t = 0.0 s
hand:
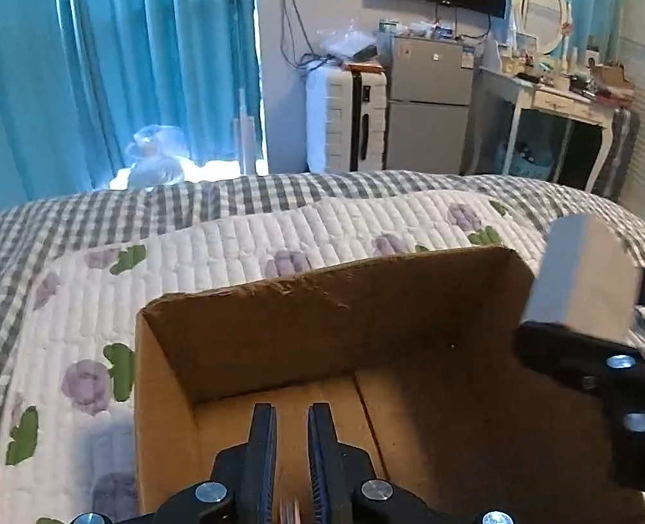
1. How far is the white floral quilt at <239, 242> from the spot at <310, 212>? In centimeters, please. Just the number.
8.0
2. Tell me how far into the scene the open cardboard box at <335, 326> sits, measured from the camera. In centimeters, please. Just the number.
22.1
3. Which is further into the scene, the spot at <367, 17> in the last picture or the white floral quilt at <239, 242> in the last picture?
spot at <367, 17> in the last picture
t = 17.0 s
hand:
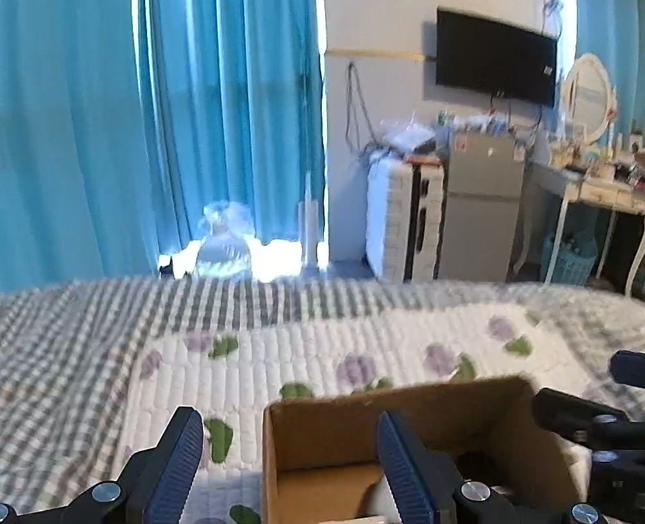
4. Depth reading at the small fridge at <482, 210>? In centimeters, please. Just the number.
170.3
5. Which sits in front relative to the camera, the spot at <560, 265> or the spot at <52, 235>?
spot at <52, 235>
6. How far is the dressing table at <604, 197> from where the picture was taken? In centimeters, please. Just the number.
156.6
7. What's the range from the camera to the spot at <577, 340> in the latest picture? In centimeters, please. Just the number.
44.5
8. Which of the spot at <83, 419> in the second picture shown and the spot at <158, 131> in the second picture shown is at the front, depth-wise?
spot at <83, 419> in the second picture shown
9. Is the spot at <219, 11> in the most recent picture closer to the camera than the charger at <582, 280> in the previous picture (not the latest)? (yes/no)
no
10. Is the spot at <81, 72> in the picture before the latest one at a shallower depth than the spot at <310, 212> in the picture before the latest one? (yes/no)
no
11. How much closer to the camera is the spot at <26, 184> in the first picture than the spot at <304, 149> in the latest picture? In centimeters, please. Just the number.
94.3
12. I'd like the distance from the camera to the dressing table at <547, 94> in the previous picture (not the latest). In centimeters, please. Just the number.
149.9
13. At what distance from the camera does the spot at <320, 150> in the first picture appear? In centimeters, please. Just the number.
171.9
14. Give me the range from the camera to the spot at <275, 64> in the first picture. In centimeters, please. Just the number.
172.9
